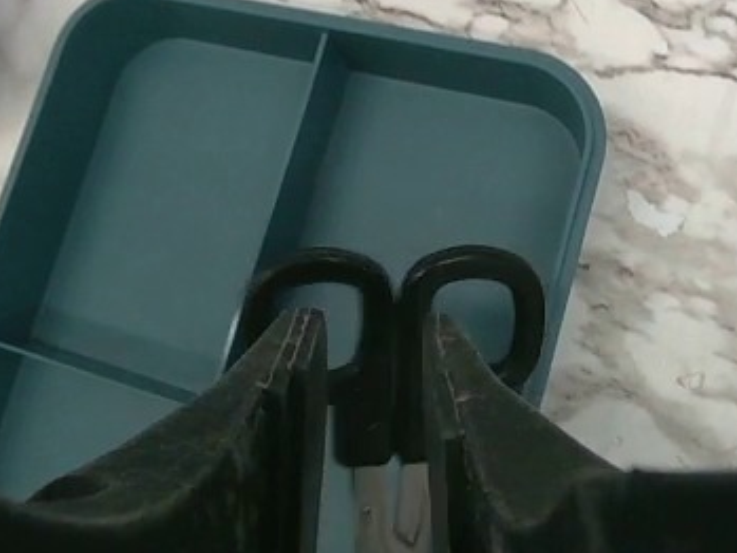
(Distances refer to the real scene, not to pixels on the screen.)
distance from the spot at pixel <693, 163> to the spot at pixel <507, 115> is roughly 0.051 m
The segment joining the spot at pixel <51, 159> and the spot at pixel <222, 117> has a length of 0.051 m.
The distance between the camera and the spot at pixel <51, 159> comes out to 0.244 m.
The spot at pixel <683, 437> is at a depth of 0.206 m.
In this image, the depth of the spot at pixel <693, 163> is roughly 0.215 m.
The actual distance between the spot at pixel <70, 96> and the spot at pixel <621, 17> is close to 0.161 m.
The camera sees the spot at pixel <70, 96> at a depth of 0.244 m.
The spot at pixel <621, 17> lies at roughly 0.225 m from the camera.
